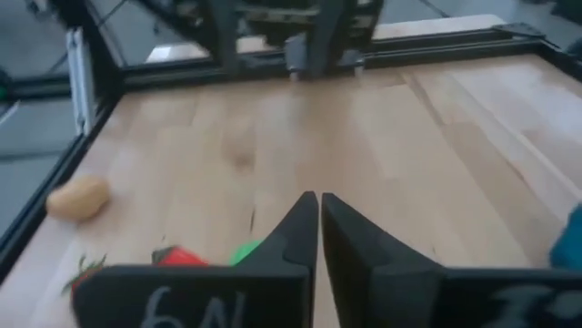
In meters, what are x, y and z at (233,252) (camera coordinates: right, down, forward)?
(-0.053, 0.084, 0.276)

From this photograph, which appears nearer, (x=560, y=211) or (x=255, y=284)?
(x=255, y=284)

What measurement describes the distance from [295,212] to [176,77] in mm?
477

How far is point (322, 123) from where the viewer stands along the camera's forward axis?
1.332 ft

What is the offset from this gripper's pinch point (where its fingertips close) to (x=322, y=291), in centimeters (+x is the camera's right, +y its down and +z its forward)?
(1.6, 8.8, 13.6)

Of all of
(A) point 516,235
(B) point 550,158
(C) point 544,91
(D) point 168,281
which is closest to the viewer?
(D) point 168,281

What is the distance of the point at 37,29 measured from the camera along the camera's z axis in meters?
2.673

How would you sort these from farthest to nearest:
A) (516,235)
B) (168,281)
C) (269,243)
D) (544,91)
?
(544,91) → (516,235) → (269,243) → (168,281)

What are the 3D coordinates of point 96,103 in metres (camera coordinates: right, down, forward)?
(-0.303, -0.093, 0.458)

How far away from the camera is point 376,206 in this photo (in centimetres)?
30.2

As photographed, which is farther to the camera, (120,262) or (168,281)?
(120,262)

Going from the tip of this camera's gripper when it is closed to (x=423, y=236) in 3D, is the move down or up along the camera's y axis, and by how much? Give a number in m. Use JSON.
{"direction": "down", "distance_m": 0.050}

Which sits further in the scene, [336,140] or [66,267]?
[336,140]

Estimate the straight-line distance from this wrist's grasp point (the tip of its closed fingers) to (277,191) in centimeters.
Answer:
21.8

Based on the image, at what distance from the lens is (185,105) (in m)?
0.465

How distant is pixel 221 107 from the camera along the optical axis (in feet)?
1.483

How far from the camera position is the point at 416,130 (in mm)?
380

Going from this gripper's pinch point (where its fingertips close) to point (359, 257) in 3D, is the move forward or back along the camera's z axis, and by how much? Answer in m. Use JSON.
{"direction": "back", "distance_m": 0.044}

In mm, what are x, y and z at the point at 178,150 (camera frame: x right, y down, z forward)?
(-147, -16, 387)

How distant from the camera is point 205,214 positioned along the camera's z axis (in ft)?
1.022

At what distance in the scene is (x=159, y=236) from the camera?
296 mm

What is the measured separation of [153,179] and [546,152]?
0.462 metres

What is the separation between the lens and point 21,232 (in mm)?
306

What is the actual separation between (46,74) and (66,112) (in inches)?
4.66

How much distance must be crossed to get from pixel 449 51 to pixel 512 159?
9.66 inches

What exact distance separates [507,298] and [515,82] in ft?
1.751

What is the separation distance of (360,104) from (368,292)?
1.305 feet
